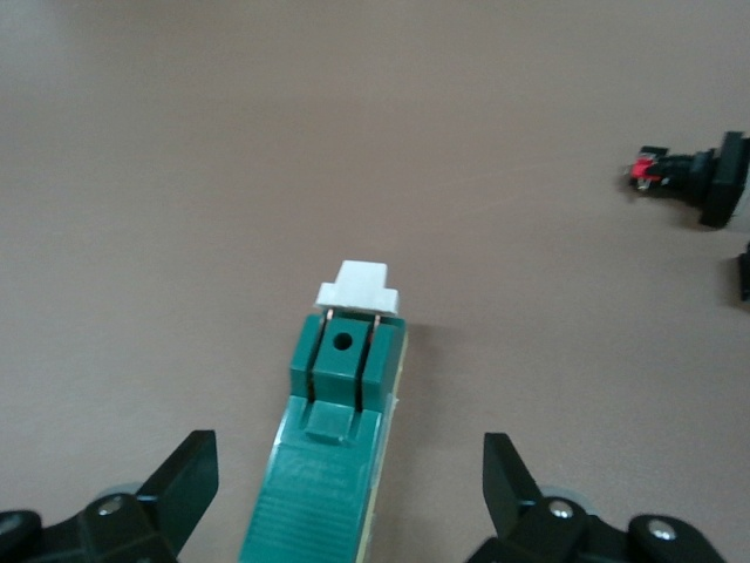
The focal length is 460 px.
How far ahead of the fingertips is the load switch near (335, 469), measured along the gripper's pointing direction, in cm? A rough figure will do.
2 cm
